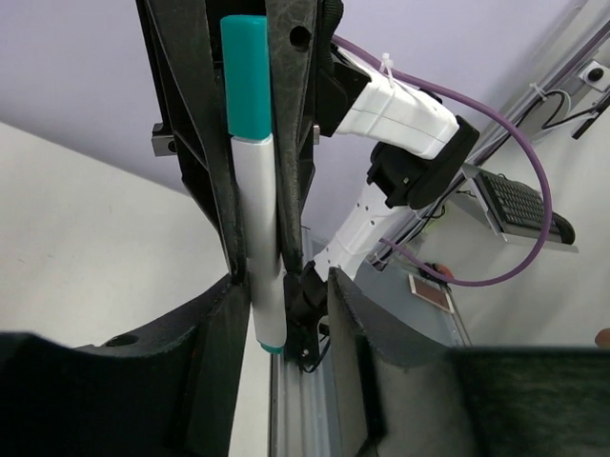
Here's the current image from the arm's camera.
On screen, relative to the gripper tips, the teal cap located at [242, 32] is higher.
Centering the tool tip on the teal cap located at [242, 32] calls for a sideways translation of 0.4 in left.
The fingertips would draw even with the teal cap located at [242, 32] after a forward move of 0.5 in.
